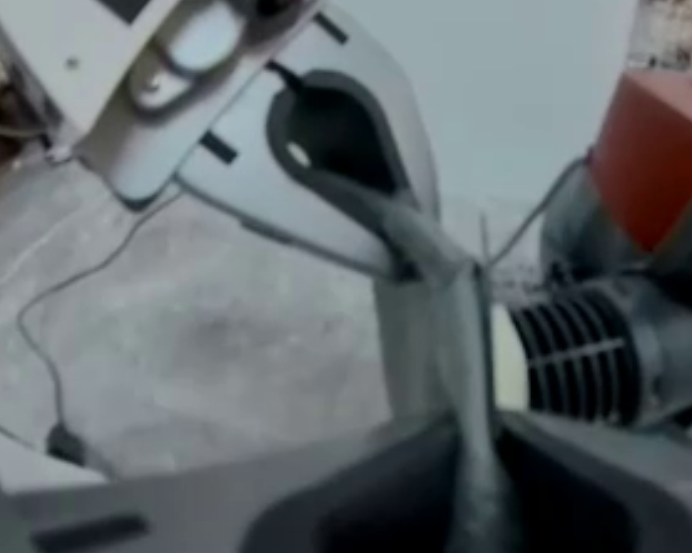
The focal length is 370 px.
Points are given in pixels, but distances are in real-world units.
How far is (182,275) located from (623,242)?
84.2 centimetres

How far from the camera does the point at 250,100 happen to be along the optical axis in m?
0.126

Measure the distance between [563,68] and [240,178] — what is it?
66.1 cm

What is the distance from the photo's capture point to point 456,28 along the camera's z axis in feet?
1.820

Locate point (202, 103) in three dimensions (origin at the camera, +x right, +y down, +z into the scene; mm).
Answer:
(-48, -53, 117)

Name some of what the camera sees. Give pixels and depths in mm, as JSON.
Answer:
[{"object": "ribbed hose collar", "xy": [603, 347], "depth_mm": 103}]

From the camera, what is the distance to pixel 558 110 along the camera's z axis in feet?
1.917

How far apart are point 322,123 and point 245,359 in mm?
548

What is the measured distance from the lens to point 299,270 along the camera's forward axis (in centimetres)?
75.8

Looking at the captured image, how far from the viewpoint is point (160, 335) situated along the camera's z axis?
2.408 feet

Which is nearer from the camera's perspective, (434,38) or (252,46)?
(252,46)

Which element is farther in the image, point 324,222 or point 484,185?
point 484,185

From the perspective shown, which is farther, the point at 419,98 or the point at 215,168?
the point at 419,98

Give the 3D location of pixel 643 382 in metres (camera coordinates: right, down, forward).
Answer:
(0.091, 0.038, 0.093)

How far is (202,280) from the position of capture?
80.9 centimetres

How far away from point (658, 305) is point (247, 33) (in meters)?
0.170

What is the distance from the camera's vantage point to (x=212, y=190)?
0.126 meters

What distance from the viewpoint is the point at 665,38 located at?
68.33 inches
